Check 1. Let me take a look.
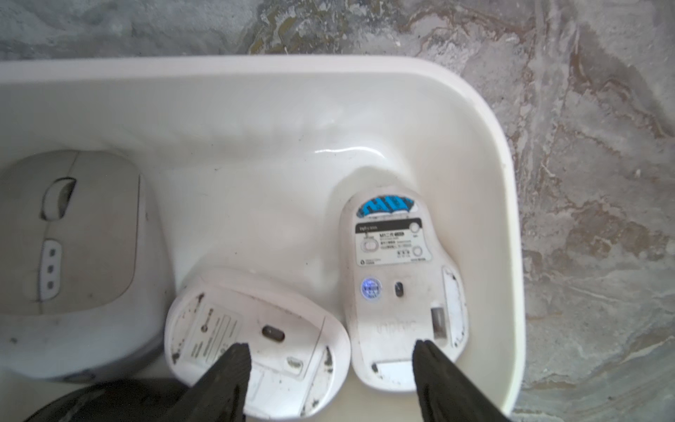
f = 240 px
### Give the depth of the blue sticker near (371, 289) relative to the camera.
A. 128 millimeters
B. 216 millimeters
A.

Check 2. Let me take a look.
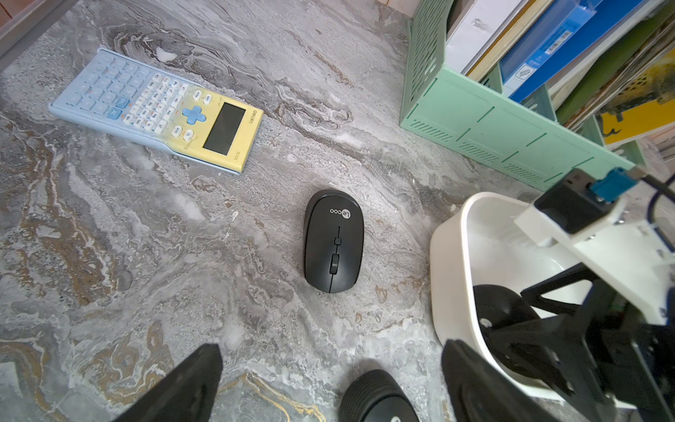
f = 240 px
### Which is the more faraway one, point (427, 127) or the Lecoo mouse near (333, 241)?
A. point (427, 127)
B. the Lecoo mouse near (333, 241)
A.

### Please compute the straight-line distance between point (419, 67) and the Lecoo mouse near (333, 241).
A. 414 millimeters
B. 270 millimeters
B.

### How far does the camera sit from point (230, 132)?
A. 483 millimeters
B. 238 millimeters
B.

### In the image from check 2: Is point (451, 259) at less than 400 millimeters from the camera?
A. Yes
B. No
A.

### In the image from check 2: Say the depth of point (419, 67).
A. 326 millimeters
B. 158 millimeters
A.

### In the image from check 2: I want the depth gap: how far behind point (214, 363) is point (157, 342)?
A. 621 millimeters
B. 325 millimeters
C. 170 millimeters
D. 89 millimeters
D.

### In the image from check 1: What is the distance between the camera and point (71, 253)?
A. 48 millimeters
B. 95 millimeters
B.

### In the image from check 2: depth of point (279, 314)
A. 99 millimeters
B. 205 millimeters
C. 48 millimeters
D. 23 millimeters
B.

